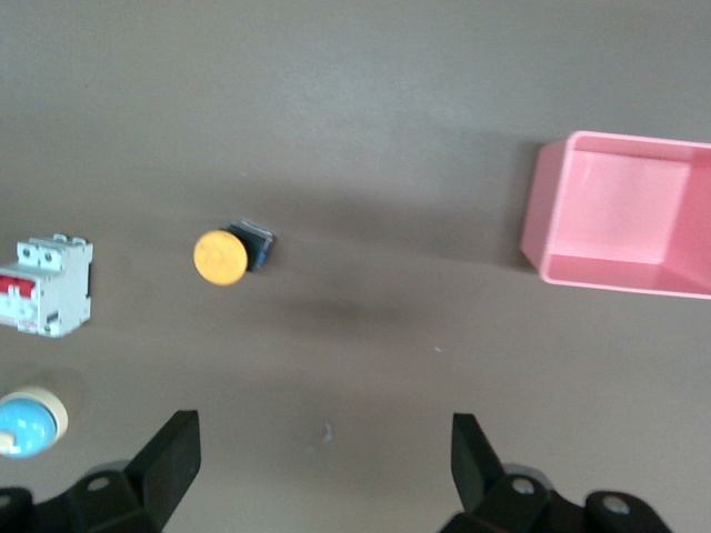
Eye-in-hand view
The yellow button near x=220, y=254 and the pink box near x=618, y=217 are 33 centimetres apart.
The real-world width of the yellow button is close to 4 centimetres.
